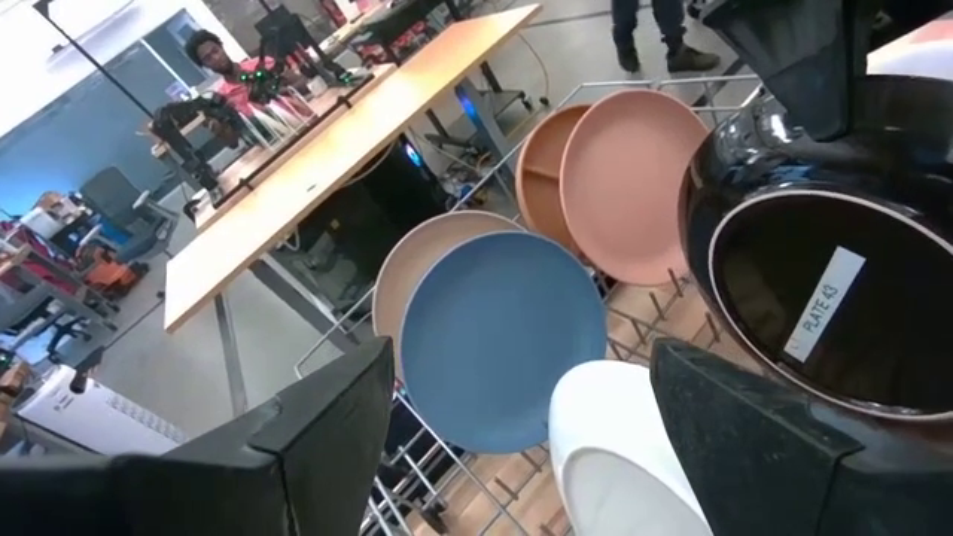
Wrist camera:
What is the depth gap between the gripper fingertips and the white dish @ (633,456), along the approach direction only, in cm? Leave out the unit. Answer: 9.0
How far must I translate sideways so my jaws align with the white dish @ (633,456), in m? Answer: right: 0.062
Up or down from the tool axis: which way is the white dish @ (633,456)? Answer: down
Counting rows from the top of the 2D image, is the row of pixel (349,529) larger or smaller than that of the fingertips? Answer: larger
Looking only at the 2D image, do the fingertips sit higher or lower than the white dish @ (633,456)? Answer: higher
